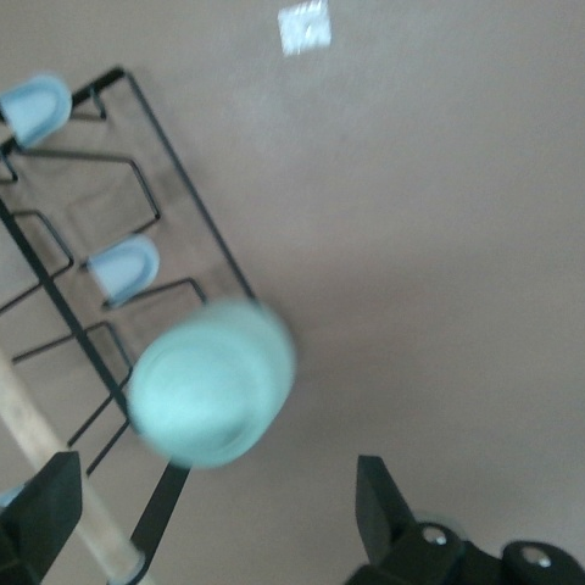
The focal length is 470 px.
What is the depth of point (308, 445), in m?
0.356
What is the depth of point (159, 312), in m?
0.345
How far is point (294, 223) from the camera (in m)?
0.319
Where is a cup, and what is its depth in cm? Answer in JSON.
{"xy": [213, 383], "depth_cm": 22.7}
